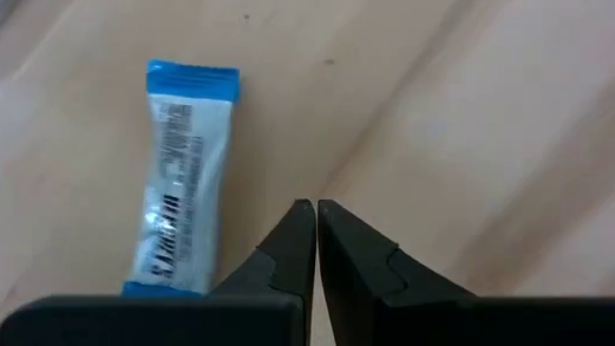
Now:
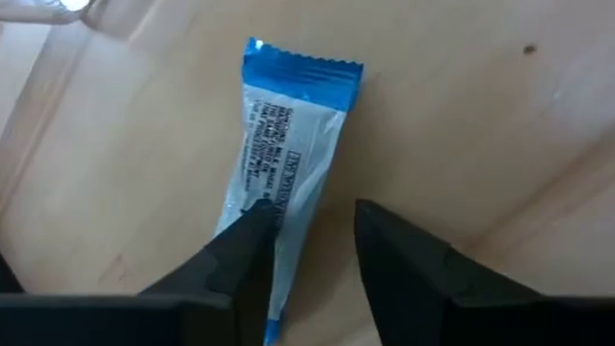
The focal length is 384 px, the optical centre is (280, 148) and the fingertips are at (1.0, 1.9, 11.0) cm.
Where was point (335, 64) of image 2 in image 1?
[218, 70]
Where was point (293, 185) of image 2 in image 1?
[200, 165]
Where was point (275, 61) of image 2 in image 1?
[174, 73]
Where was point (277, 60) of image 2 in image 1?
[175, 72]
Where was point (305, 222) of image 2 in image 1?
[212, 203]
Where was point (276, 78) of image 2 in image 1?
[176, 86]
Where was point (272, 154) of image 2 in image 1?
[181, 141]
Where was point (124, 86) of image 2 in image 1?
[9, 119]
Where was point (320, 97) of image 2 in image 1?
[211, 94]
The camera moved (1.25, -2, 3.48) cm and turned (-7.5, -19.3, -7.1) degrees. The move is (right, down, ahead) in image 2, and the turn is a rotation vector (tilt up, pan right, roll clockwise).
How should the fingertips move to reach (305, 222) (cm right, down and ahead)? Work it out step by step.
In image 1: (212, 203)
Lens distortion: small
With the camera's turn undone = (212, 203) rotated by (7.5, 19.3, 7.1) degrees = (339, 151)
Shift in y = 151 − 222 = -71 px
Pixels from centre = 151 − 148 = 3 px
Depth = (focal length × move down − pixels from centre × move ahead) / shift = (384 × (-2) − 3 × 3.48) / (-71) = (-768 − 10.44) / (-71) = -778.44 / (-71) = 11.0 cm
Right of the camera = (x − centre x) × depth / focal length = (305 − 280) × 11.0 / 384 = 0.7 cm
Down from the camera = (y − centre y) × depth / focal length = (222 − 148) × 11.0 / 384 = 2.1 cm
Offset = (right, down, depth) − fingertips = (0.7, 2.1, 11.0) − (1.0, 1.9, 11.0) = (-0.3, 0.2, 0.0) cm
Would the fingertips close on that exact spot? yes
